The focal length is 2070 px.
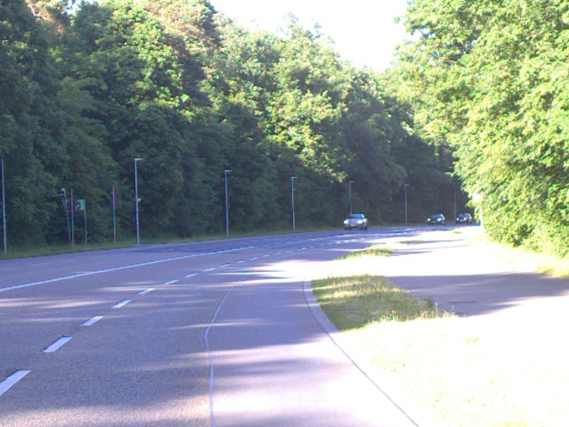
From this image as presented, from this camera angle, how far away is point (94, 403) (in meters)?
16.5

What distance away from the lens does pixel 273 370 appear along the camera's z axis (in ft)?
66.6

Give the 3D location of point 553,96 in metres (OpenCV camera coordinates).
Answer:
(6.60, -2.86, 51.19)

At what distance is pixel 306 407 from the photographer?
53.6 feet

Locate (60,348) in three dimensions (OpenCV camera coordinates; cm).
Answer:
(-252, 151, 2317)

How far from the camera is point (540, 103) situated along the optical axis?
53322mm

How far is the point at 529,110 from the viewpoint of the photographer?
5291cm

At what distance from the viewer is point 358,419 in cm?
1559

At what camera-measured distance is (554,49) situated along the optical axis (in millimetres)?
52637

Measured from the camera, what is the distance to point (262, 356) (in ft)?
72.8

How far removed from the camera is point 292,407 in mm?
16268
